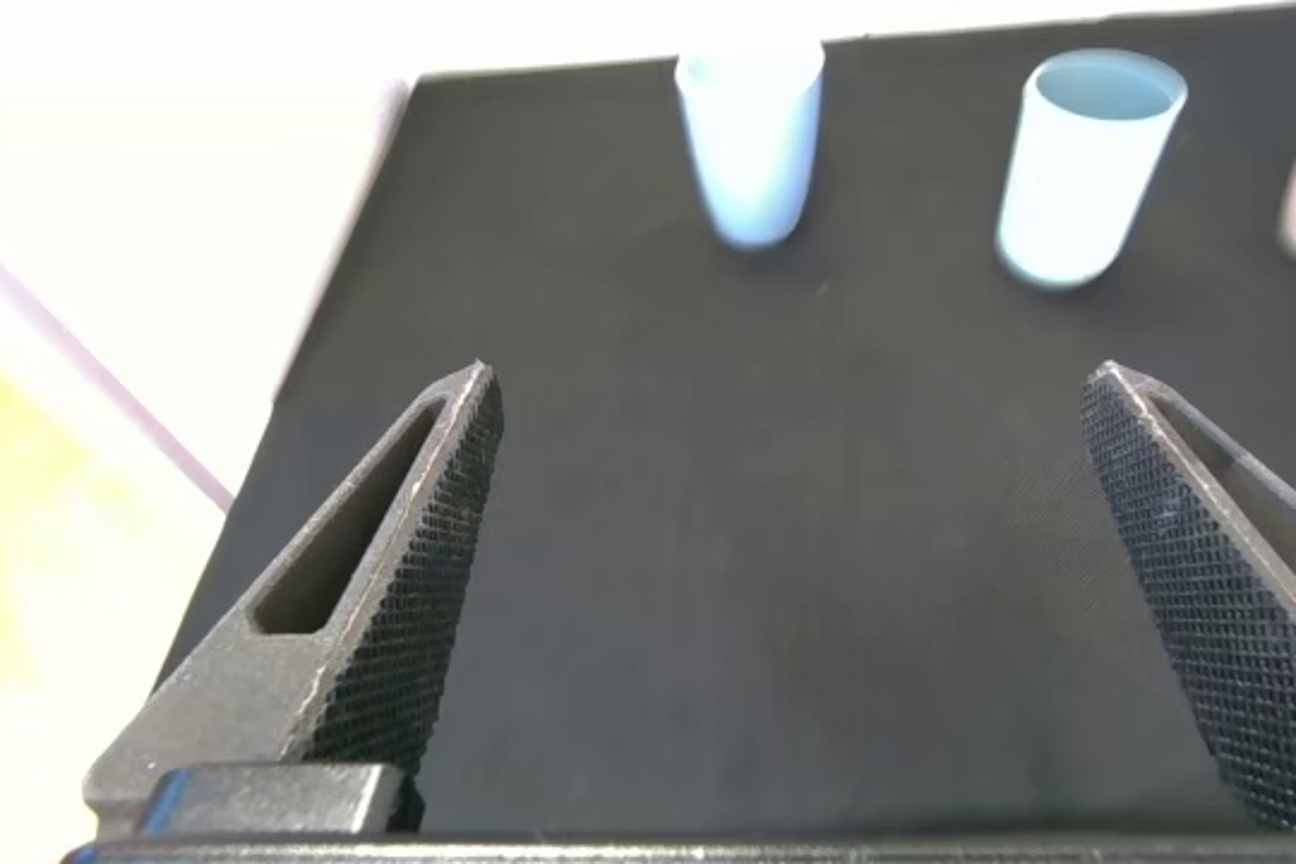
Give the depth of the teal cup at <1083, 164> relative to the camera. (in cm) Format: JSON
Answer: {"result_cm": 37.3}
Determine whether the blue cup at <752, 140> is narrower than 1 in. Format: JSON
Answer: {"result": false}
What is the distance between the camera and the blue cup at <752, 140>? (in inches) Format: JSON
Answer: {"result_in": 16.2}
